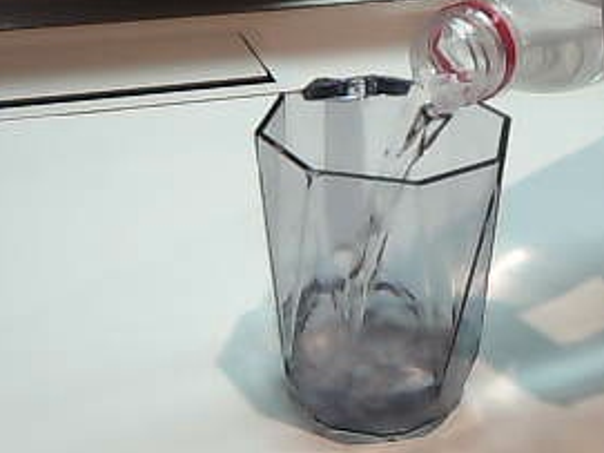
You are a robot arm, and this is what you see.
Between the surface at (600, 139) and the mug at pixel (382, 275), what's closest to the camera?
That's the mug at pixel (382, 275).
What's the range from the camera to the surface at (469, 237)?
Approximately 30.2 cm.
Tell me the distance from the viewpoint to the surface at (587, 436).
About 34.2 cm from the camera.
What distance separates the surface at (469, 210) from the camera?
I'd say 29.6 cm.
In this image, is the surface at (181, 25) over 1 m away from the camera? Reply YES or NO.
NO
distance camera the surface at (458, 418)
I'd say 34.9 cm.
